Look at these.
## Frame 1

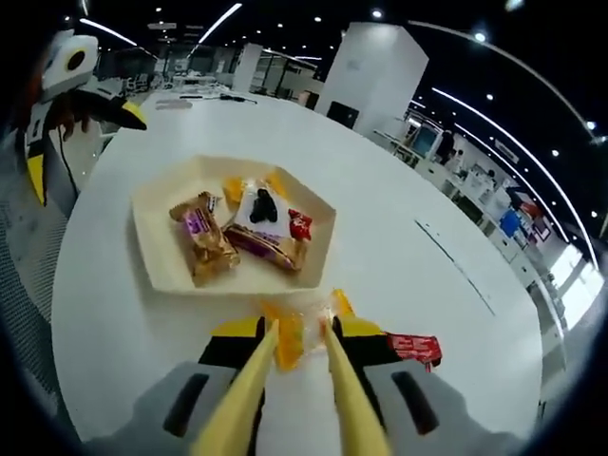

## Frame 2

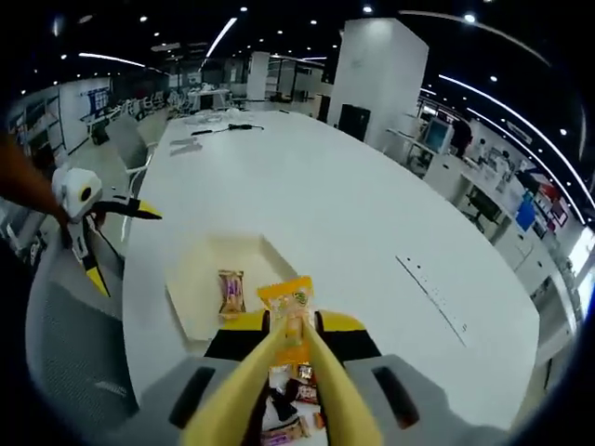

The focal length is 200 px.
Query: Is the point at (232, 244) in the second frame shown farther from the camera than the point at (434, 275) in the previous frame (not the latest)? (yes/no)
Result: Yes.
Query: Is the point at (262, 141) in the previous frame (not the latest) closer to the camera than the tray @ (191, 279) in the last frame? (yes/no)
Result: No.
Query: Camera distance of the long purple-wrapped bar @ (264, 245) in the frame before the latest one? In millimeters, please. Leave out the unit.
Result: 171
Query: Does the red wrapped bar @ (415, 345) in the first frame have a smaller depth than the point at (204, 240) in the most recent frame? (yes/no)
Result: Yes.
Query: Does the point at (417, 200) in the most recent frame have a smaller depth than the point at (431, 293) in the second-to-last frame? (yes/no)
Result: No.
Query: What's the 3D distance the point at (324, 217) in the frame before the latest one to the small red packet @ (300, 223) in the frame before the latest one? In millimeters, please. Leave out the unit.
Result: 33
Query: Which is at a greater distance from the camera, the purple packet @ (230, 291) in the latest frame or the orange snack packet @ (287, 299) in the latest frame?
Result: purple packet
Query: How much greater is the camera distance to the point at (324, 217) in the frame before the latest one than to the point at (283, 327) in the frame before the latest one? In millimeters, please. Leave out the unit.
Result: 109
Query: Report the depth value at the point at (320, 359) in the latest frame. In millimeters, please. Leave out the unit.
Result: 64
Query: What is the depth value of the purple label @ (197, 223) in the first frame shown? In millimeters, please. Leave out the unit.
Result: 154
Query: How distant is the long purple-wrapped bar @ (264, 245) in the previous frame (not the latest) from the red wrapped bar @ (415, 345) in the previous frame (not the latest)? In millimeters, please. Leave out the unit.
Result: 171
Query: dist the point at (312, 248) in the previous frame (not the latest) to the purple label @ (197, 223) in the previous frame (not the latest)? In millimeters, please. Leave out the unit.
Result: 111
